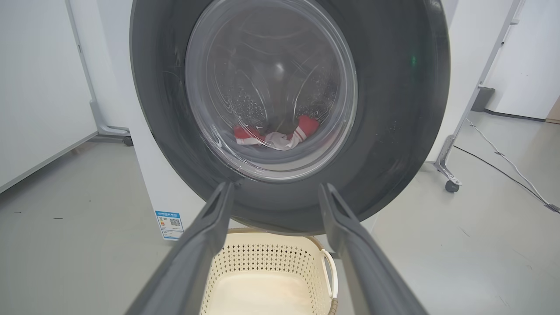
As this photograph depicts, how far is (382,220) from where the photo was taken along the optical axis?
2.642ft

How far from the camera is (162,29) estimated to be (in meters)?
0.336

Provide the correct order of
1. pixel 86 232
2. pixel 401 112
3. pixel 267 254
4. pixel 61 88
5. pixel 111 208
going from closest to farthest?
pixel 401 112
pixel 267 254
pixel 86 232
pixel 111 208
pixel 61 88

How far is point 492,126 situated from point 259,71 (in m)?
2.859

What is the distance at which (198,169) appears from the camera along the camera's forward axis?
0.439 metres

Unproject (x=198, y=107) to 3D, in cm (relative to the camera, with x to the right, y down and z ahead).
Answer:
(-16.0, -12.4, 42.9)

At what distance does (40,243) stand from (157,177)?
0.469 meters

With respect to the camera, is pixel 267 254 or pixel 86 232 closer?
pixel 267 254

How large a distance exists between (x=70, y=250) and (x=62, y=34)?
89.2 cm

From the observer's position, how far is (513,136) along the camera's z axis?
1915 mm

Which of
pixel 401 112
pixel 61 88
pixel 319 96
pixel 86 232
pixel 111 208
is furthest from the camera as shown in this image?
pixel 61 88

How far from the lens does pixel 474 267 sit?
65.0cm

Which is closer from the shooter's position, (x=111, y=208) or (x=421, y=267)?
(x=421, y=267)

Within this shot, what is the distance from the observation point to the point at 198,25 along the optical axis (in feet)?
1.174

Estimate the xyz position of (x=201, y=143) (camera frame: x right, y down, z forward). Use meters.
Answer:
(-0.156, -0.051, 0.431)

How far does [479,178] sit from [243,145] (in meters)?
1.409

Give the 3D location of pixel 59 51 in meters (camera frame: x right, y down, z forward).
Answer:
(-0.912, -0.492, 0.839)

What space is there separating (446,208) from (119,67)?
120.8cm

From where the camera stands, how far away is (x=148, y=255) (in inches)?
23.63

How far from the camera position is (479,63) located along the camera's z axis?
0.836 metres

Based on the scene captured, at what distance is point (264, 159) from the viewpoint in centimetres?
47.8

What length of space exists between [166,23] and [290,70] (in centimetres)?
22.7

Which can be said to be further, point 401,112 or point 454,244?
point 454,244
